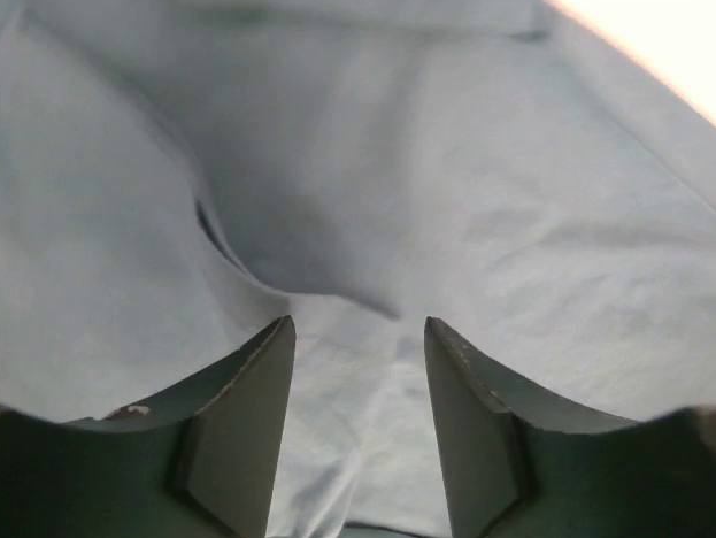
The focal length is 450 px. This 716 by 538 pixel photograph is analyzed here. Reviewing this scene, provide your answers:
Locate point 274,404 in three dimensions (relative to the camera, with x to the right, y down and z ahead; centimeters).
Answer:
(-2.2, 3.5, 11.7)

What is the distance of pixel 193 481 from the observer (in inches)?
2.51

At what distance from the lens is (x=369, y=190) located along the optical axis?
183 millimetres

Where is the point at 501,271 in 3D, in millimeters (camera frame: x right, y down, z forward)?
(69, 1, 216)

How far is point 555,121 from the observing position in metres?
0.20

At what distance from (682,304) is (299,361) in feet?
0.75

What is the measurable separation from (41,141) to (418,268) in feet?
0.48

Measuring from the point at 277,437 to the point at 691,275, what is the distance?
25.7cm

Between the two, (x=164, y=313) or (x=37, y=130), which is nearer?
(x=37, y=130)

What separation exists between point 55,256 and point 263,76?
0.10 metres

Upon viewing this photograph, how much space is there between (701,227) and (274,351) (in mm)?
251

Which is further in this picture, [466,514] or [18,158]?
[18,158]

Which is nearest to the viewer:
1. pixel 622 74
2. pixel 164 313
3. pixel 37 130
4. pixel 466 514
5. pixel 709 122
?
pixel 466 514

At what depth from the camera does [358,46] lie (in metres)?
0.16

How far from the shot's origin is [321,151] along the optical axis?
17.2cm

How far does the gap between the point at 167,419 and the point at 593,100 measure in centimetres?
21.0

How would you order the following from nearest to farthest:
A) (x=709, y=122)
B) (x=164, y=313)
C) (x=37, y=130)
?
(x=37, y=130) → (x=164, y=313) → (x=709, y=122)

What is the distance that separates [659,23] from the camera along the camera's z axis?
194mm

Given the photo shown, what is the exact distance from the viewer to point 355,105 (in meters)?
0.17

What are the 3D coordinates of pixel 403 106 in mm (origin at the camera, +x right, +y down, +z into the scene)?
(18, -63, 175)

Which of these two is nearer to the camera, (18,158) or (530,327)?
(18,158)

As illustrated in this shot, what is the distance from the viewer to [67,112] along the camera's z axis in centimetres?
14.4

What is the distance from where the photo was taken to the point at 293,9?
153 mm
